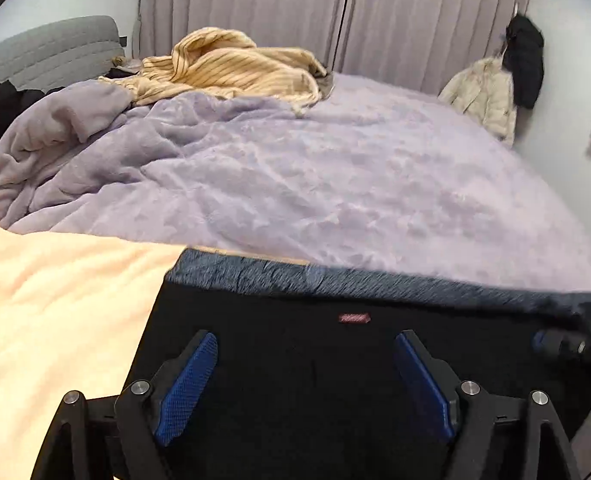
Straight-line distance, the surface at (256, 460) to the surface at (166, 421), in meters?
It's about 0.093 meters.
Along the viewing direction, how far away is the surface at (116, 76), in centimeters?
The depth is 91.2 centimeters.
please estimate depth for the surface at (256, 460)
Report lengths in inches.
Maybe 4.4 inches.
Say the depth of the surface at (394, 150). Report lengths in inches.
The depth is 17.7 inches.
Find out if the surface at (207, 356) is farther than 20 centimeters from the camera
no
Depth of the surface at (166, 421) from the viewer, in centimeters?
The camera is 5.6 centimeters from the surface at (166, 421).
